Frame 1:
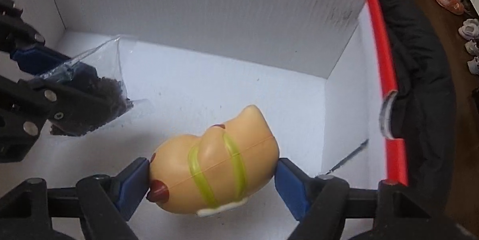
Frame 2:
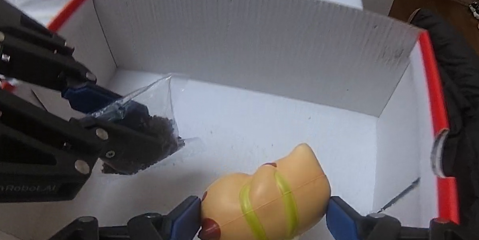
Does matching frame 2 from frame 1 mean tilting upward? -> Yes
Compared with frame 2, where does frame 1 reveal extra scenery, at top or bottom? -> Bottom
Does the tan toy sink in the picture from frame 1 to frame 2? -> Yes
